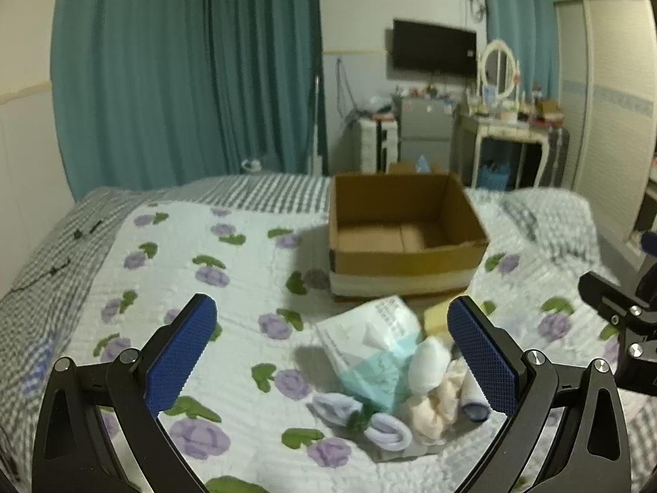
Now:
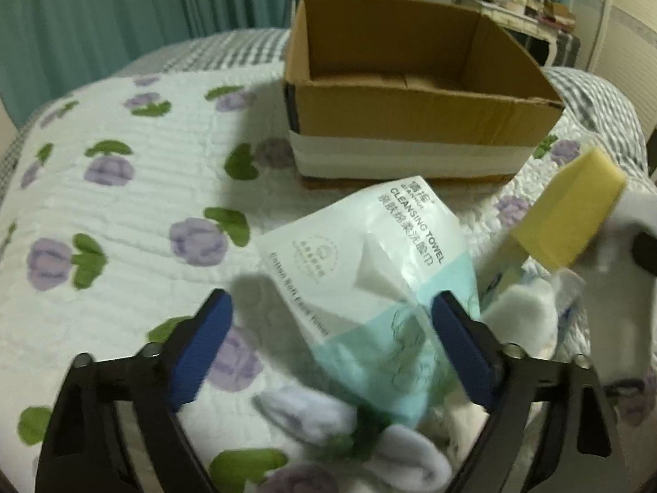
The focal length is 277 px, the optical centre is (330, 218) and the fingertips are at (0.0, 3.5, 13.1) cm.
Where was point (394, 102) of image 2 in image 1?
[385, 258]
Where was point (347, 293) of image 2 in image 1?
[359, 346]
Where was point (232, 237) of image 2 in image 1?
[294, 325]
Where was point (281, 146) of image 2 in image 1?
[320, 274]
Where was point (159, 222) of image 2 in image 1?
[250, 313]
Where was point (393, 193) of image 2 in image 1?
[381, 304]
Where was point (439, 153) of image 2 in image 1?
[411, 281]
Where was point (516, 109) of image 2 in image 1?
[452, 253]
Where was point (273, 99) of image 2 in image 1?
[313, 242]
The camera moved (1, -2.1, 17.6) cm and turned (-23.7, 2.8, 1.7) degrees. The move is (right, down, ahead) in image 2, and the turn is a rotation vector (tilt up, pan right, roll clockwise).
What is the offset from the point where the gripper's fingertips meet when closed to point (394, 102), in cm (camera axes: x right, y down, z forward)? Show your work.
Match in image 1: (385, 258)
Lens distortion: too large to triangulate
Estimated depth: about 15.3 cm
Right of the camera: about 3.8 cm
Down from the camera: about -7.0 cm
From the fingertips = (right, down, depth) - fingertips = (3.8, -7.0, 15.3) - (0.0, 3.5, 13.1) = (3.8, -10.5, 2.2) cm
Is that point where the fingertips would close? no
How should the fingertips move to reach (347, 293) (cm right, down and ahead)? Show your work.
Match in image 1: (359, 346)
Lens distortion: too large to triangulate
Estimated depth: about 12.6 cm
Right of the camera = (x - centre x) * depth / focal length = (347 - 330) * 12.6 / 277 = 0.8 cm
Down from the camera = (y - centre y) * depth / focal length = (293 - 218) * 12.6 / 277 = 3.4 cm
From the fingertips = (right, down, depth) - fingertips = (0.8, 3.4, 12.6) - (0.0, 3.5, 13.1) = (0.8, -0.1, -0.5) cm
Is that point where the fingertips would close? yes
